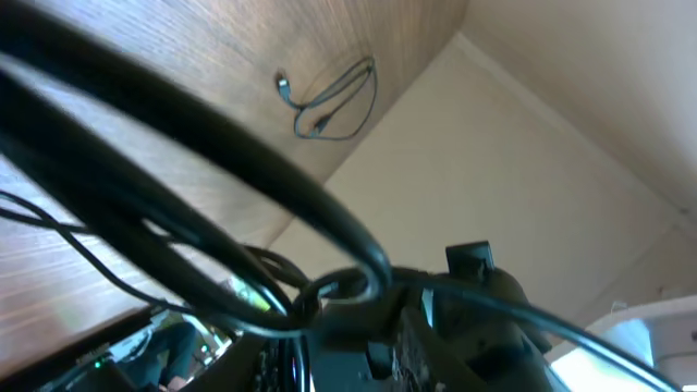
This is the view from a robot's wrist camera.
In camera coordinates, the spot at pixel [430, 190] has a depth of 0.84 m.
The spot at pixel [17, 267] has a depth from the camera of 0.25 m.
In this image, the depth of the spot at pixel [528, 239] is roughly 0.81 m.
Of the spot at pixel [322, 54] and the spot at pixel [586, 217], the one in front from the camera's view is the spot at pixel [322, 54].
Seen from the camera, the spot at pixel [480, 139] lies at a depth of 0.81 m.
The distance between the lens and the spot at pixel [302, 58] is 0.35 m.
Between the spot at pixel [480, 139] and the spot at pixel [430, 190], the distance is 0.16 m.
